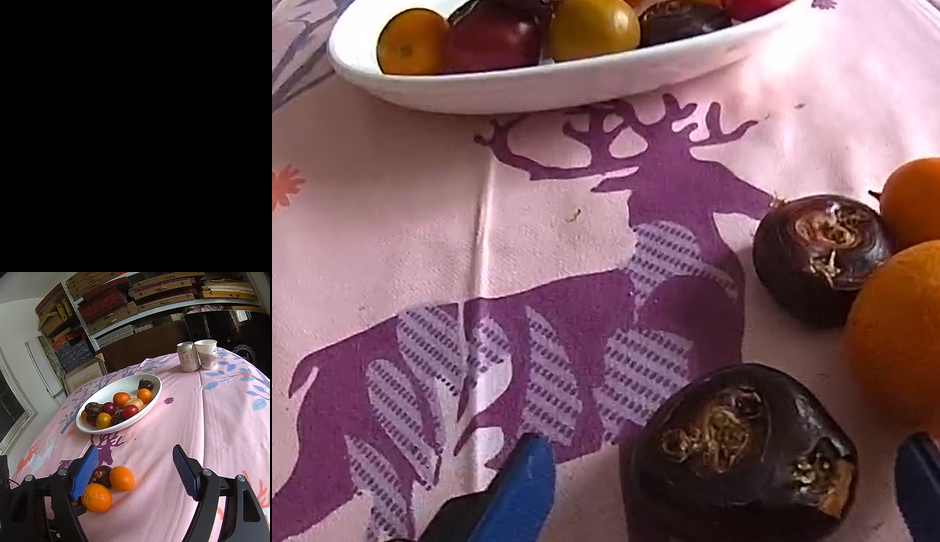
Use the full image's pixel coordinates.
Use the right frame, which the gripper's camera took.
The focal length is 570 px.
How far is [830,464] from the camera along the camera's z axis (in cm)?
10.1

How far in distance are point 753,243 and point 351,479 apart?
12.9cm

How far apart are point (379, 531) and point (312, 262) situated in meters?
0.108

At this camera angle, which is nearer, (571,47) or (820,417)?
(820,417)

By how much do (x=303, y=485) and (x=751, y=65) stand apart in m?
0.239

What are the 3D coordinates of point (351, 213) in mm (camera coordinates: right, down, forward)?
(-100, -23, 206)

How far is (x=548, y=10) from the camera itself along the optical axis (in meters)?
0.209

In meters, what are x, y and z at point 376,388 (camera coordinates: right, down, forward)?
(-0.068, 0.032, 0.154)

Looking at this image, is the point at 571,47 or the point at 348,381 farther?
the point at 571,47

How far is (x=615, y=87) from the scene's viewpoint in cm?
20.1

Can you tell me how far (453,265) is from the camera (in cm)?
18.0

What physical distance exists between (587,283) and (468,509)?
0.293 feet

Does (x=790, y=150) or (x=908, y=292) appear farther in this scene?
(x=790, y=150)

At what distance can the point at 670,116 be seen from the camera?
0.218m

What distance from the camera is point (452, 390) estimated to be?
0.150 m

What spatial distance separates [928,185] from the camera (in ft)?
0.457

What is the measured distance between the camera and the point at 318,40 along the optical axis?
0.347m
